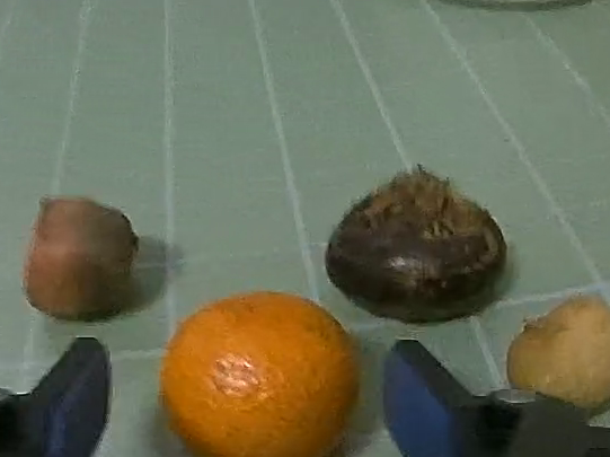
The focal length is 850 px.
In the photo, is the brown fruit at (79,270) right or left of the dark chestnut-like fruit at (414,257)?
Left.
Hey, can you tell me if the brown fruit at (79,270) is narrower than 1 cm?
No.
Is the dark chestnut-like fruit at (414,257) wider than 7 cm in width?
No.
